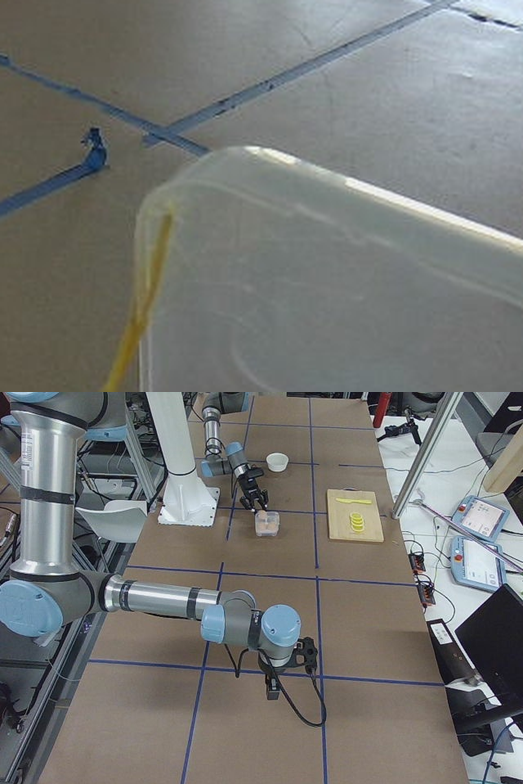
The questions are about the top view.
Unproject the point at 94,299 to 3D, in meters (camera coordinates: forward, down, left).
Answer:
(0.358, 0.044, 0.071)

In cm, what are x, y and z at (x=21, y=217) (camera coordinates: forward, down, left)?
(40.5, 1.0, 11.6)

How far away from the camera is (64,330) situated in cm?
33.7

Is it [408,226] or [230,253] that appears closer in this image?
[408,226]

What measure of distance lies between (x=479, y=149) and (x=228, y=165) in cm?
39.8

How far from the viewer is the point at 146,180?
1.486 feet

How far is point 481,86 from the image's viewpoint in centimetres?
64.7

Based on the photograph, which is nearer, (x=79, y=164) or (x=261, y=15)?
(x=79, y=164)

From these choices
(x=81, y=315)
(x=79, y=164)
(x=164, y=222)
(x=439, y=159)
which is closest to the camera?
(x=164, y=222)

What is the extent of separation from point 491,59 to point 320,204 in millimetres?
570

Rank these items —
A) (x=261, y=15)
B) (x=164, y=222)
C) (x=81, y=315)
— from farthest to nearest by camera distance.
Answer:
(x=261, y=15) → (x=81, y=315) → (x=164, y=222)

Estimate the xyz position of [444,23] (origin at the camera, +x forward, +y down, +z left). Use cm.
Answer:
(77.0, -14.9, -15.8)

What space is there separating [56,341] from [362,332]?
17.4 centimetres

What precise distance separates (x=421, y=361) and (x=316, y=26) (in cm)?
55.4

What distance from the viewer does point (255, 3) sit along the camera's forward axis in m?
0.75

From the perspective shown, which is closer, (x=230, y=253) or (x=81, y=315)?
(x=230, y=253)

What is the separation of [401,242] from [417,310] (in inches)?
1.06

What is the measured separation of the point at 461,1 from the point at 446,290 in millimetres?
707

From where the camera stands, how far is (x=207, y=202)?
0.590 feet

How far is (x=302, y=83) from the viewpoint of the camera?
1.987 feet

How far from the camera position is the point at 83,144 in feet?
1.51

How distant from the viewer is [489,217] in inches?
18.65

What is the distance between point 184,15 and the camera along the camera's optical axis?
0.69 m
